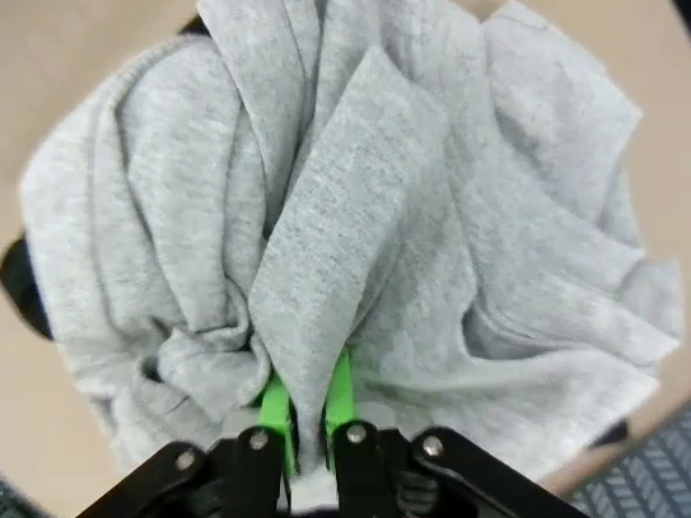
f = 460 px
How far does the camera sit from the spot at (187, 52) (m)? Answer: 0.117
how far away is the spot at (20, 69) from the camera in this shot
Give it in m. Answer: 0.185
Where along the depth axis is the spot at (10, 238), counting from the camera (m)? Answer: 0.220
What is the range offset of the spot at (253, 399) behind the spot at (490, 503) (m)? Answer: 0.042
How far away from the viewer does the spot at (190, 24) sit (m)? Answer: 0.182
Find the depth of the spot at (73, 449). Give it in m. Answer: 0.282
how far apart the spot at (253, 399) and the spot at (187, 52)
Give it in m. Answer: 0.099
